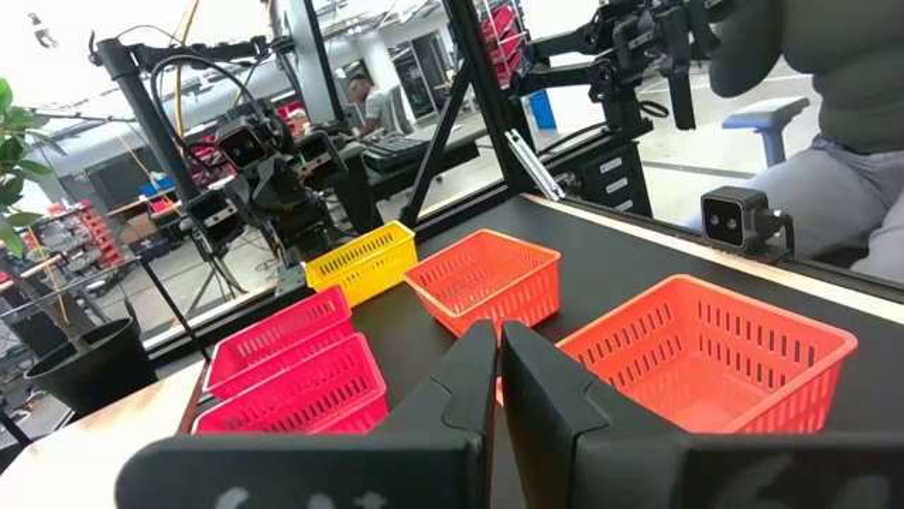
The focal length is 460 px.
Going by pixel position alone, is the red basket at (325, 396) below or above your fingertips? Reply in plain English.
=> The red basket at (325, 396) appears below the fingertips in the shot.
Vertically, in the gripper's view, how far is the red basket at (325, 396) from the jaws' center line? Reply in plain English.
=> Measured in the wrist cam image, the red basket at (325, 396)'s vertical distance from the end effector's aim line is 22 cm down.
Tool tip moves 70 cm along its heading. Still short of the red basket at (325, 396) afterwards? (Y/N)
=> N
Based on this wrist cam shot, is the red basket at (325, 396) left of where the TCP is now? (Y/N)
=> Y
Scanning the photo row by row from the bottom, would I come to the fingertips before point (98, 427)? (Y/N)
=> N.
